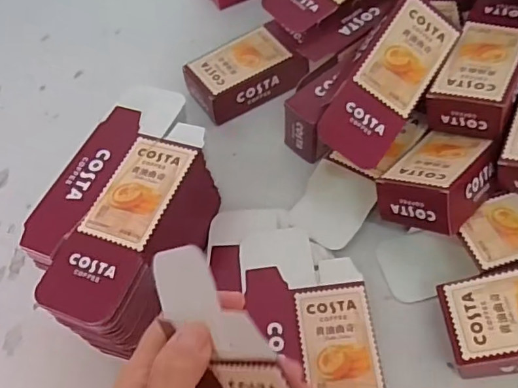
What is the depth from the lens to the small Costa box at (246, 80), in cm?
49.1
